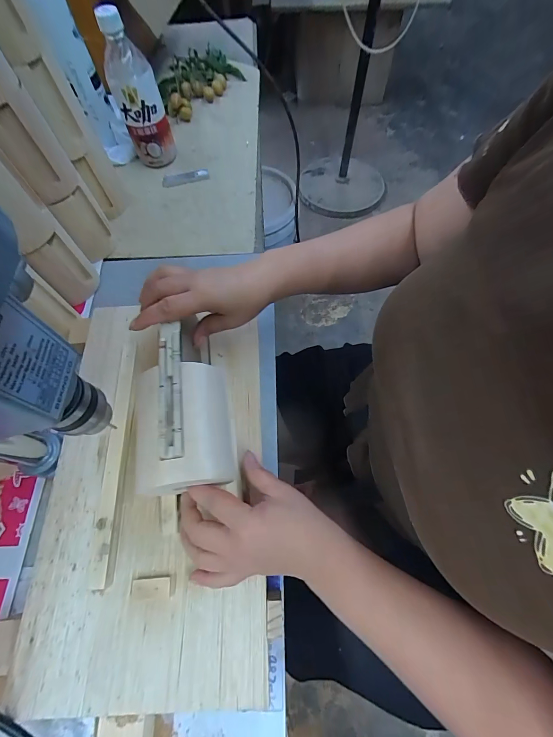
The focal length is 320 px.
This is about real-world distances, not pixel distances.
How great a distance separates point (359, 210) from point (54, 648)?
5.385ft

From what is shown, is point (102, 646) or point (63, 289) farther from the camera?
point (63, 289)

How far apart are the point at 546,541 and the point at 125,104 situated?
665 mm

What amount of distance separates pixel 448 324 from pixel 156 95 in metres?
0.562

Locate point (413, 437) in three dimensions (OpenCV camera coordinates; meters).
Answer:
(0.090, 0.046, 0.208)

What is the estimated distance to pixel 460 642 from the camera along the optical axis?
20.7cm

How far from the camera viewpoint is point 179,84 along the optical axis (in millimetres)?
618

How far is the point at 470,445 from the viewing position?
0.172 metres

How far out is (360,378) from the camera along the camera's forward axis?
43.5 cm

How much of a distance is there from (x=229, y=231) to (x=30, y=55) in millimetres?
275

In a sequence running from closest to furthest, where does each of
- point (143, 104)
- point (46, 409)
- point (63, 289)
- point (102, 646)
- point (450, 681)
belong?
point (46, 409)
point (450, 681)
point (102, 646)
point (63, 289)
point (143, 104)

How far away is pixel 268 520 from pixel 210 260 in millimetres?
381

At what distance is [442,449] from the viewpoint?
0.186 metres

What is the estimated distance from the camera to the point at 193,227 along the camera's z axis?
500 mm

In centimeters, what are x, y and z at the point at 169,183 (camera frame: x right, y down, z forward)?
(-18.2, -31.5, 53.7)

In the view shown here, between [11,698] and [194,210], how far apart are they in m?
0.581

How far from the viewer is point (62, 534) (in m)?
0.299

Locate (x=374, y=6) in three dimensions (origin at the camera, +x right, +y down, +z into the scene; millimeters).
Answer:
(349, -1286, 1121)

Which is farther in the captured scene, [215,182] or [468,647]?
[215,182]

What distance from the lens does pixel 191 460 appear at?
0.240 metres

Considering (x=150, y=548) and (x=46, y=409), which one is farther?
(x=150, y=548)

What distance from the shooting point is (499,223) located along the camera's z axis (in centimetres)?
18.7

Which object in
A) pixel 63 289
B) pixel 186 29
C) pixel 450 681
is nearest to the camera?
pixel 450 681
